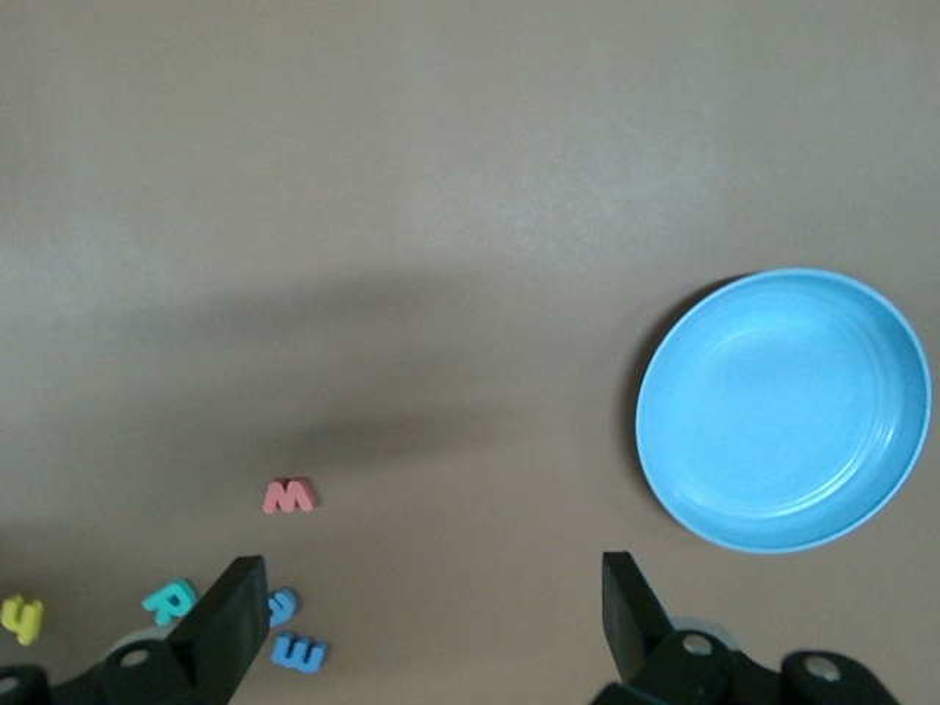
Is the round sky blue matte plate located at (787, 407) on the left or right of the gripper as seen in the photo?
right

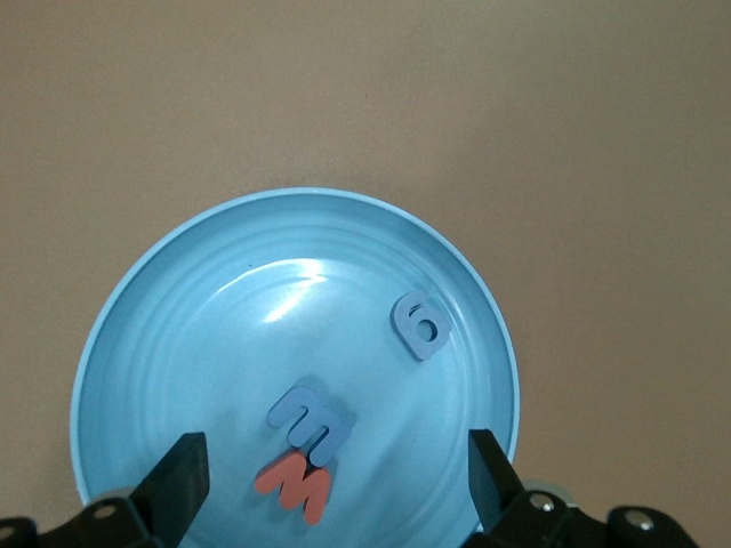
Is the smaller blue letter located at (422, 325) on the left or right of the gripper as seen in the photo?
right

